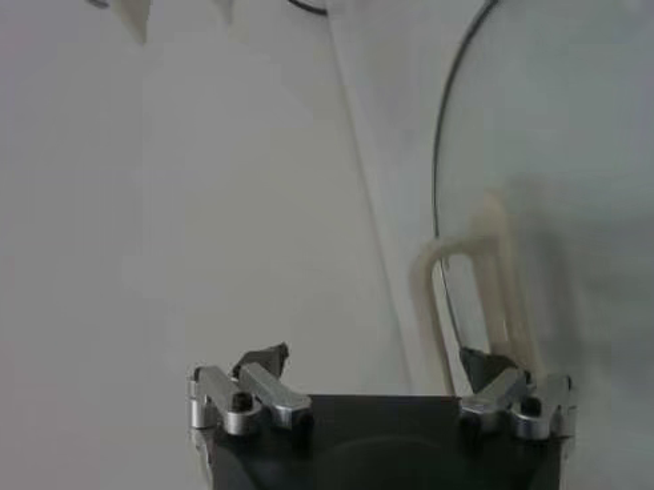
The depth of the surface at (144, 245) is 56.9 cm.
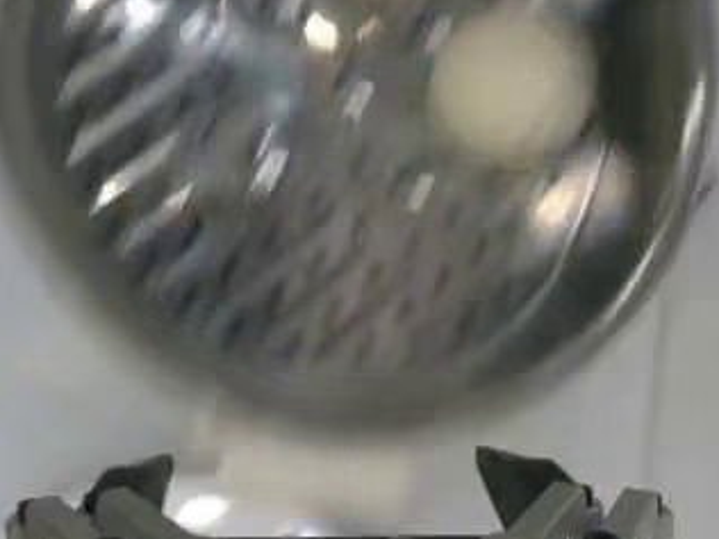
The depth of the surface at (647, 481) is 55.9 cm.
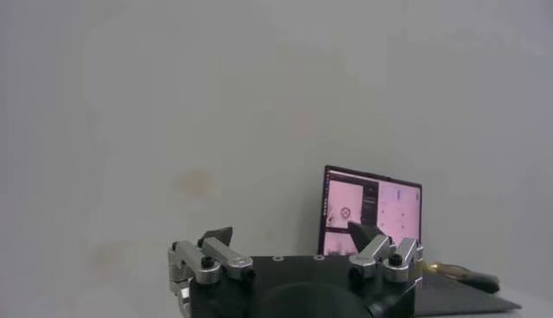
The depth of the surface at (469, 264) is 103.7 cm.
